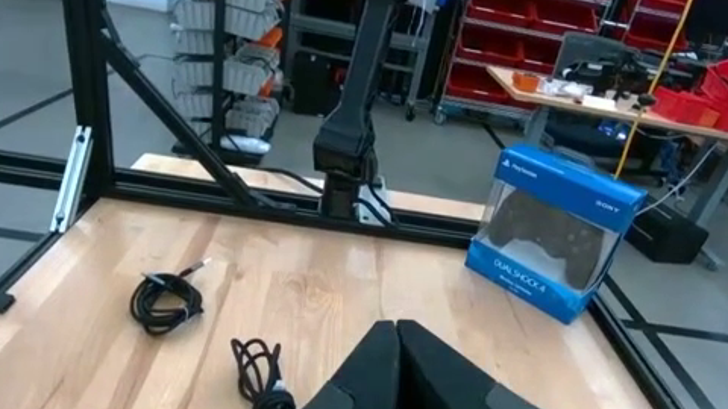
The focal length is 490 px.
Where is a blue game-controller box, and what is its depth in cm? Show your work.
Position in the image: (560, 212)
Opposite edges: (515, 292), (578, 165)
Size in pixels = √((578 − 515)² + (292 − 165)²) = 142 px
True size ≈ 18.8 cm
Distance from the camera = focal length × true size ÷ size in pixels = 490 × 18.8 ÷ 142 = 64.9 cm
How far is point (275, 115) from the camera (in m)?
3.057
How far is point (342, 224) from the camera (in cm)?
75.0
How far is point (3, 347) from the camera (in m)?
0.462
